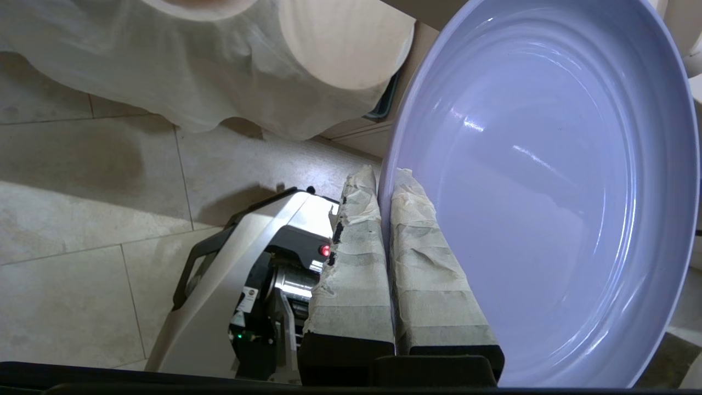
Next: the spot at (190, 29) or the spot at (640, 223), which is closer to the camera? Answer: spot at (640, 223)
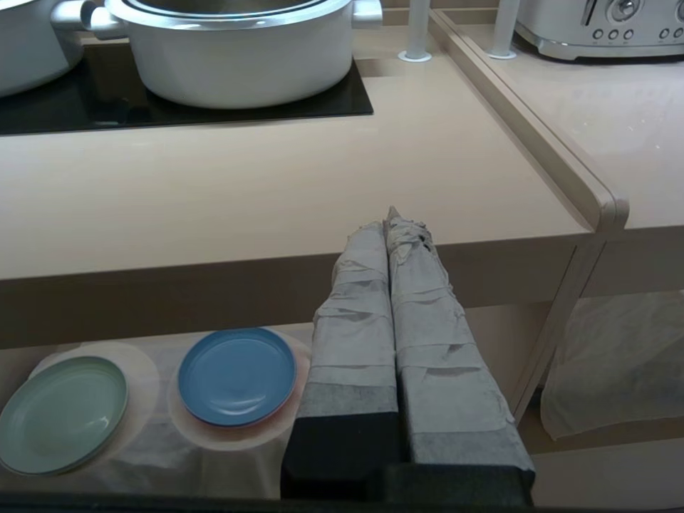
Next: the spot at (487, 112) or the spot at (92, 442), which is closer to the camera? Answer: spot at (487, 112)
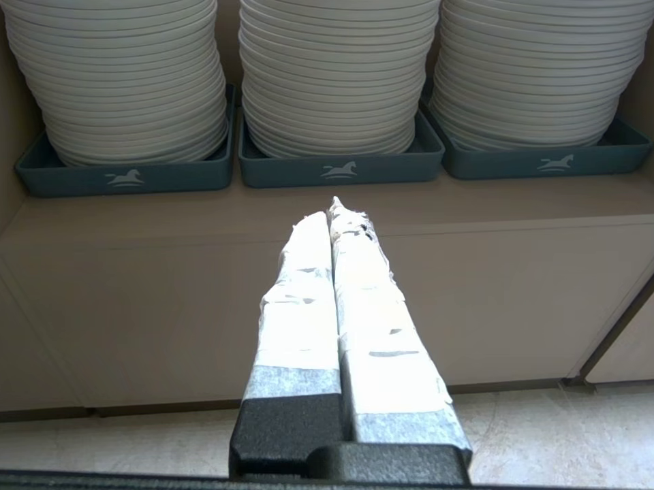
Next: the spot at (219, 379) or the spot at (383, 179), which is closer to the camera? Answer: spot at (383, 179)
